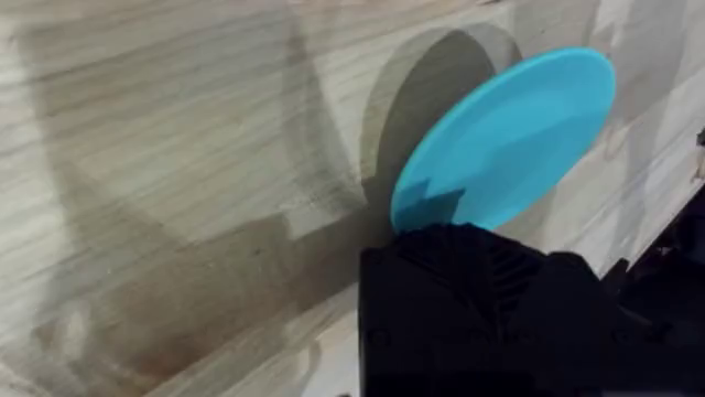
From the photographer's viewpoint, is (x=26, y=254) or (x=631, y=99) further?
(x=631, y=99)

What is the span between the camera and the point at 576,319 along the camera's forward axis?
0.390 ft

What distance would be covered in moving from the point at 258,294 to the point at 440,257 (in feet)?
0.236

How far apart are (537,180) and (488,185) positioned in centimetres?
2.9

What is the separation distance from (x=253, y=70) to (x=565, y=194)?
11.36 inches

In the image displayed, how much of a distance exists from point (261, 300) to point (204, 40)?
3.77 inches

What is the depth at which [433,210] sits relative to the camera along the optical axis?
0.188 m

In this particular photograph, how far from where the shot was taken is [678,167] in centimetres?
56.0

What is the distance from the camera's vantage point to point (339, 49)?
0.136 meters

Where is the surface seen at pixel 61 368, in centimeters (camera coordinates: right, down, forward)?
(-8.4, 4.9, 11.7)

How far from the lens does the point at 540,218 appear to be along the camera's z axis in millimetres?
308

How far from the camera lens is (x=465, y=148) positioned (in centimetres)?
17.6

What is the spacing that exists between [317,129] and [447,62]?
70 mm

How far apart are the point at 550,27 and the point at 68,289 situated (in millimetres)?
242

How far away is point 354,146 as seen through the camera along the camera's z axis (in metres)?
0.157

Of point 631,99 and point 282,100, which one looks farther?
point 631,99

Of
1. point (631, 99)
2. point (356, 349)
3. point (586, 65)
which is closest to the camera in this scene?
point (586, 65)

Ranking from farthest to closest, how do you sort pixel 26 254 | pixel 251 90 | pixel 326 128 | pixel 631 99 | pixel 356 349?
pixel 631 99 → pixel 356 349 → pixel 326 128 → pixel 251 90 → pixel 26 254

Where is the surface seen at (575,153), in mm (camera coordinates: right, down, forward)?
(112, -24, 199)

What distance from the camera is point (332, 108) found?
14.4 cm

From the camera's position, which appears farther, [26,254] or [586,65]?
[586,65]

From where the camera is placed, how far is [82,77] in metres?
0.094

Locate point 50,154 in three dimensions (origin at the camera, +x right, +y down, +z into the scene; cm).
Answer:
(-7.2, -1.1, 9.6)
